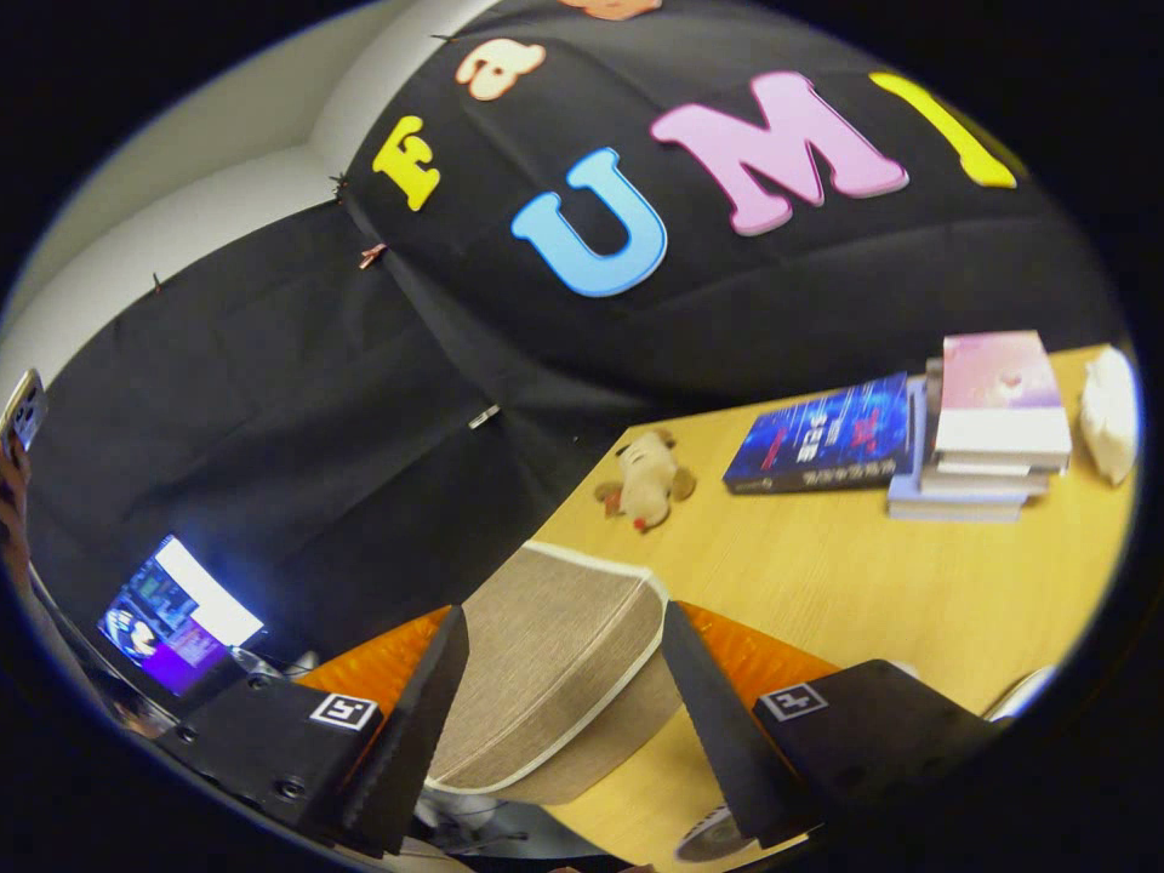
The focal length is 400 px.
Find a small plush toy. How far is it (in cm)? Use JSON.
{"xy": [656, 483], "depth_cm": 62.3}
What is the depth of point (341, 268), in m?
1.060
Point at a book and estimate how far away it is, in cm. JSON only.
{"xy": [823, 444], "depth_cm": 43.9}
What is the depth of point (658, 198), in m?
0.567
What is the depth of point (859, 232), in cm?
40.4
